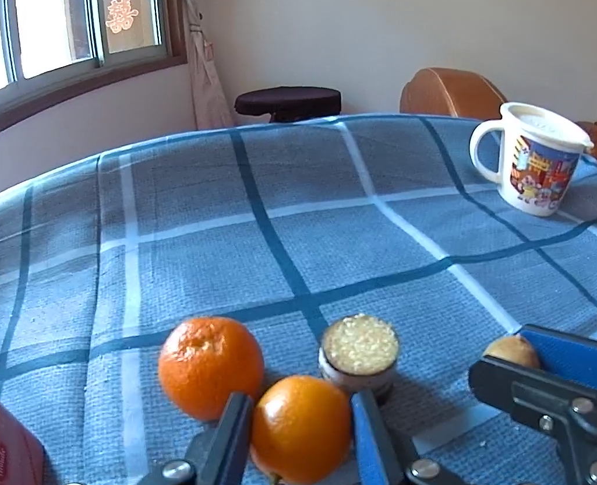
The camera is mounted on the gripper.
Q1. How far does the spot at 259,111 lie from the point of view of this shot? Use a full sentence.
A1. The spot at 259,111 lies at roughly 1.89 metres from the camera.

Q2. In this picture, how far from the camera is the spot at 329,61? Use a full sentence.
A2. The spot at 329,61 is at a depth of 2.15 metres.

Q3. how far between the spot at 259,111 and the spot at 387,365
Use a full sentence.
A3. The distance separating the spot at 259,111 and the spot at 387,365 is roughly 1.94 metres.

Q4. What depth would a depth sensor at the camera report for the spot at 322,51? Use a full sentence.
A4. The photo places the spot at 322,51 at a depth of 2.12 metres.

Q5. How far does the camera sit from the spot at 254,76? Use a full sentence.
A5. The z-distance from the camera to the spot at 254,76 is 2.27 metres.

